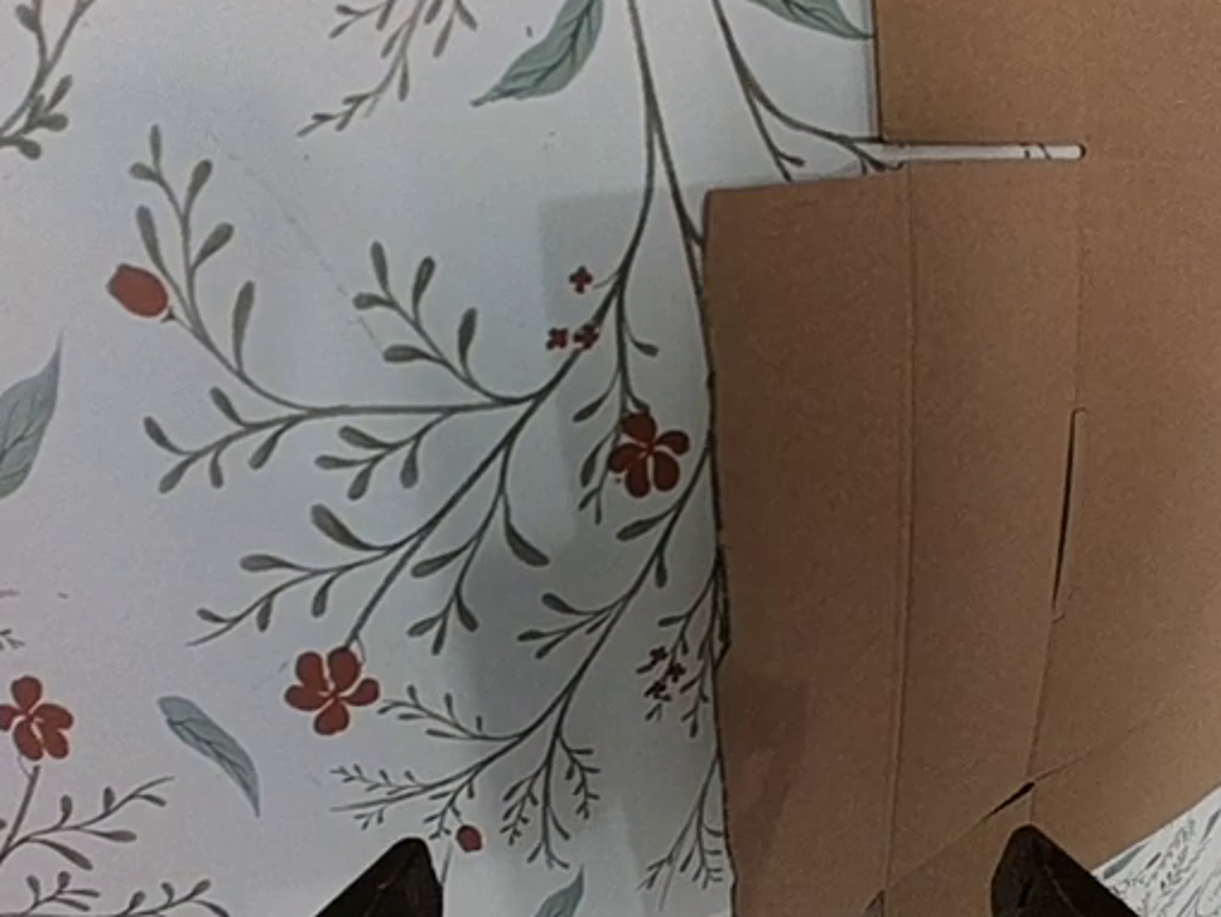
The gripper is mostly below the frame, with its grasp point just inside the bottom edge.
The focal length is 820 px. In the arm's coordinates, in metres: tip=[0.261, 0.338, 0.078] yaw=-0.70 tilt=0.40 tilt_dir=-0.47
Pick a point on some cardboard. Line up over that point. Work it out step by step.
Cardboard: at (1095, 472)
Spot straight below the gripper: (576, 633)
Offset right in the picture ≈ 0.136 m
Offset up in the picture ≈ 0.010 m
Picture right, in the arm's axes = (cos(yaw), sin(yaw)) = (cos(-0.70), sin(-0.70)) = (0.765, -0.644)
Picture up, in the arm's axes = (-sin(yaw), cos(yaw)) = (0.644, 0.765)
Move = offset right * picture right + offset up * picture up = 0.136 * (0.765, -0.644) + 0.010 * (0.644, 0.765) = (0.110, -0.080) m
Goal = tip + move = (0.261, 0.338) + (0.110, -0.080) = (0.371, 0.258) m
Distance to move = sqrt(0.110^2 + (-0.080)^2) = 0.136 m
Lined up before the move (within 0.02 m)? 0.136 >= 0.02, so no
